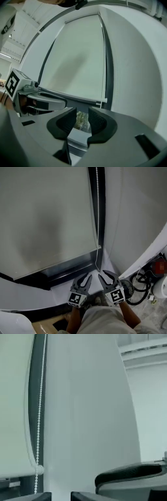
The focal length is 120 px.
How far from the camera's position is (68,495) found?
9.82 inches

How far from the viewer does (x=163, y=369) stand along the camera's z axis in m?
1.925

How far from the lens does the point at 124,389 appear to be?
27.6 centimetres

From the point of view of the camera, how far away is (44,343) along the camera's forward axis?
1.335 ft

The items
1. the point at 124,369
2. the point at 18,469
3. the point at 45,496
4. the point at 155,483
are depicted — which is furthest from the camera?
the point at 124,369

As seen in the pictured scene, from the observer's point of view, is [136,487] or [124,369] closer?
[136,487]

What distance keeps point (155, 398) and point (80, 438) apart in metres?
1.918

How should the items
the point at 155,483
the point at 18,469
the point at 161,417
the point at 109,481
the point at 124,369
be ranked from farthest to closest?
the point at 161,417 > the point at 124,369 > the point at 18,469 > the point at 109,481 > the point at 155,483

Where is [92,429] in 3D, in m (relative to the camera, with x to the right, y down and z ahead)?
(0.021, 0.026, 0.277)

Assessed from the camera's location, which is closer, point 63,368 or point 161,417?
point 63,368

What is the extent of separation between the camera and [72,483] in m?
0.256

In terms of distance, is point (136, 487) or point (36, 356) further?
point (36, 356)

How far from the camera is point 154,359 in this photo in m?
1.945

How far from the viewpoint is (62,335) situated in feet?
1.361

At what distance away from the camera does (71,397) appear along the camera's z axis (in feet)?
1.058

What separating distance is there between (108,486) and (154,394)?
2.063m

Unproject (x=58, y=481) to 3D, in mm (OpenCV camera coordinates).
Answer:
(-57, 158, 267)

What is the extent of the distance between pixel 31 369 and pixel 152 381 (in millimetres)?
2058

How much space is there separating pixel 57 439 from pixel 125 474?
190 millimetres

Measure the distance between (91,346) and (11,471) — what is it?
1.283ft

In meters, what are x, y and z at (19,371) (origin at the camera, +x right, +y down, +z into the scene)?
(-0.175, -0.136, 0.303)

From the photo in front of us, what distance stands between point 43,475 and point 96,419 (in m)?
0.199

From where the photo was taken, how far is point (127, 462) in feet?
0.760
